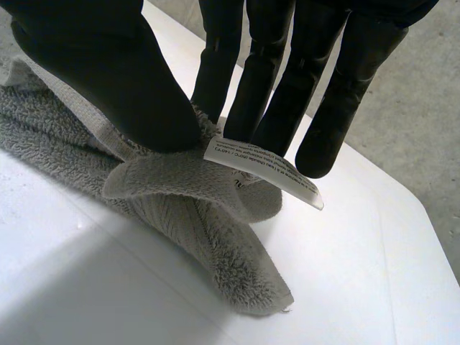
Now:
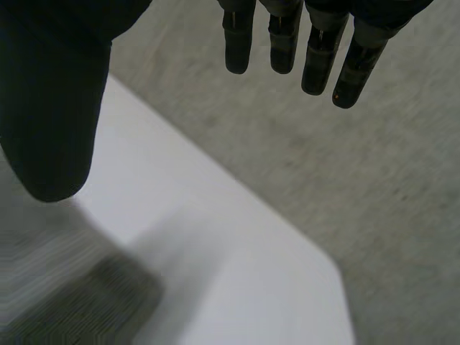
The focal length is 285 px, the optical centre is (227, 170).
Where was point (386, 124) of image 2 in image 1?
out of view
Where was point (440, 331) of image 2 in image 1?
out of view
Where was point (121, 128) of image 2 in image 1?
[182, 55]
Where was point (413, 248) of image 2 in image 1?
out of view
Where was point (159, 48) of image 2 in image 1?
out of view
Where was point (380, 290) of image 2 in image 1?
out of view
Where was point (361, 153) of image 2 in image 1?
[457, 64]
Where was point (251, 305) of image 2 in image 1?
[339, 215]
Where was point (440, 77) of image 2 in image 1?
out of view
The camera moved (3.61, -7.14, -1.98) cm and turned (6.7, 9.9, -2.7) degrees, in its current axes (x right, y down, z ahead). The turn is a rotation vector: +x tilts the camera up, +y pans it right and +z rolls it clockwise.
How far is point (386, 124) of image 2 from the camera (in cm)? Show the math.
Same point in image 1: out of view, so can't triangulate
Estimated depth ≈ 57.2 cm
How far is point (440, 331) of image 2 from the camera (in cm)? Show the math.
Same point in image 1: out of view, so can't triangulate
Estimated depth ≈ 64.5 cm
